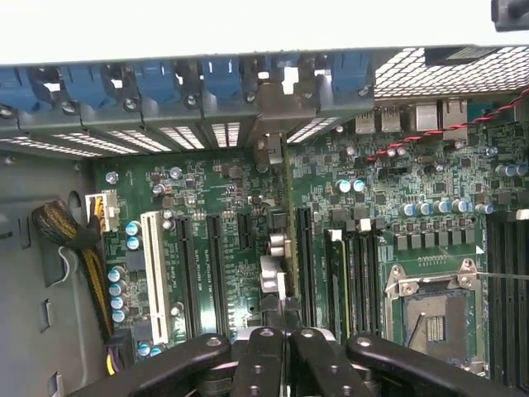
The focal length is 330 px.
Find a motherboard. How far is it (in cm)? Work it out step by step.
Location: (381, 250)
Endpoints: (103, 247), (488, 247)
Size in pixels = 488 - 103 = 385 px
Actual size ≈ 27.8 cm
Depth = focal length × actual size / size in pixels = 330 × 27.8 / 385 = 23.8 cm
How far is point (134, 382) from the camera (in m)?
0.079
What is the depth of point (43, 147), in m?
0.142
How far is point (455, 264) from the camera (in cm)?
24.1
